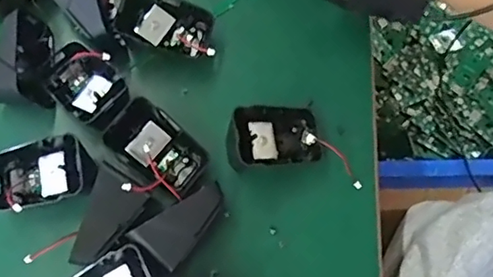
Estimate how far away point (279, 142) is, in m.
0.358
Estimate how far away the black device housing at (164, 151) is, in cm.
37.1
